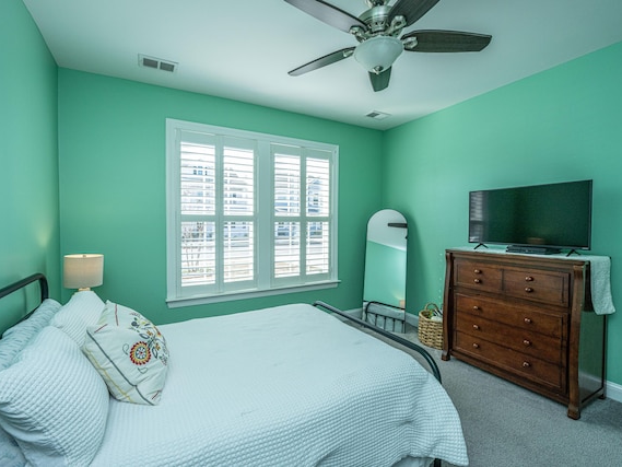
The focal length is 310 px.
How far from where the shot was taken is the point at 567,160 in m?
2.66

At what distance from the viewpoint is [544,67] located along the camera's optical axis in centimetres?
273

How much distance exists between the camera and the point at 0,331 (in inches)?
59.5

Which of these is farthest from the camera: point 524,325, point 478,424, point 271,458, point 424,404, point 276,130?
point 276,130

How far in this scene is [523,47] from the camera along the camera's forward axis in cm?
239

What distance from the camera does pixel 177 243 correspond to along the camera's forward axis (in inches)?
124

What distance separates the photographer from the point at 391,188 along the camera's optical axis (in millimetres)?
4454

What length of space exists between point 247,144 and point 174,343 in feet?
7.70

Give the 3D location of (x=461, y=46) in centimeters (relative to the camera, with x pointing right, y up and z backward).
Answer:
(90, 111, -185)

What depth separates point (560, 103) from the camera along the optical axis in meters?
2.70

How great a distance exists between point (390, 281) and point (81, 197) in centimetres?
353

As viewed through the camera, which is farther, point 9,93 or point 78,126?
point 78,126

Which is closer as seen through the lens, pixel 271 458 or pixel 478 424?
pixel 271 458

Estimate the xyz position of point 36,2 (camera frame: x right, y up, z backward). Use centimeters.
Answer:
(-171, 144, -188)

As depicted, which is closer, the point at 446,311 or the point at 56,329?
the point at 56,329

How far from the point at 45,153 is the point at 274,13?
1.98 metres

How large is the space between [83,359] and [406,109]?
380 centimetres

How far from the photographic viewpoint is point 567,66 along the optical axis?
2.64m

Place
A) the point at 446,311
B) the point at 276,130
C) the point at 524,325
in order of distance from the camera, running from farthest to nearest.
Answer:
1. the point at 276,130
2. the point at 446,311
3. the point at 524,325

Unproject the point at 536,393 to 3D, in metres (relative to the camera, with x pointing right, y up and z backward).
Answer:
(1.79, -1.27, -2.48)

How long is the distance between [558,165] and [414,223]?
1.67m

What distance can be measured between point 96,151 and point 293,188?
6.76 feet

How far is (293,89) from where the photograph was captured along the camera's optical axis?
3129 millimetres
